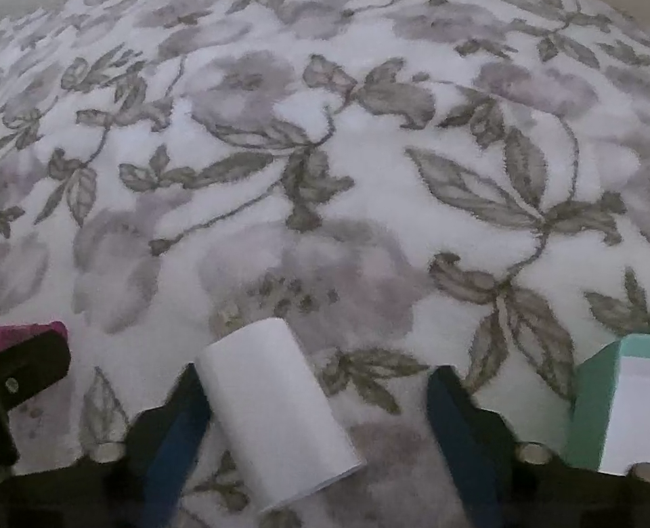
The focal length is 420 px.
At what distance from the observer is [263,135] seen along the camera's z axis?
184 mm

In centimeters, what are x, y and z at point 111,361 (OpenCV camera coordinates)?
(-8.1, 3.7, 14.1)

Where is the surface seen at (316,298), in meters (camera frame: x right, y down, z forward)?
(-0.003, 0.012, 0.144)

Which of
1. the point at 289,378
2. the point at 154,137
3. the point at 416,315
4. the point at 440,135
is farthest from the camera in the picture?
the point at 154,137

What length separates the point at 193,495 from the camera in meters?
0.12

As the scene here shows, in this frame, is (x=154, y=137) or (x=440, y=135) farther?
(x=154, y=137)

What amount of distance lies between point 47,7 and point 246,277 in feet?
1.72

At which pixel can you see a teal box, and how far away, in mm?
(596, 392), 96 mm

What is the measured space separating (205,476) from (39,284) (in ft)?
0.39

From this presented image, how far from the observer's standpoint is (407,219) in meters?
0.15

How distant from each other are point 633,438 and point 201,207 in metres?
0.19

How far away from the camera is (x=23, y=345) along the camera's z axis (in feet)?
0.38

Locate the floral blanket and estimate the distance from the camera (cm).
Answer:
(376, 204), 15.8 cm

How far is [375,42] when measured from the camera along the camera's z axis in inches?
8.33

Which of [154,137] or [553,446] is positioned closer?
[553,446]

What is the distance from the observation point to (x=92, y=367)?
140 millimetres

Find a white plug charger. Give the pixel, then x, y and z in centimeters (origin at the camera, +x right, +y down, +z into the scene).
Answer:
(278, 406), at (-1.0, 3.2, 8.9)

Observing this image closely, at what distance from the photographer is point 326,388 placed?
0.423 ft

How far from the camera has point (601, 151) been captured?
6.23 inches

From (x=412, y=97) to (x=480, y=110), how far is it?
0.108 feet
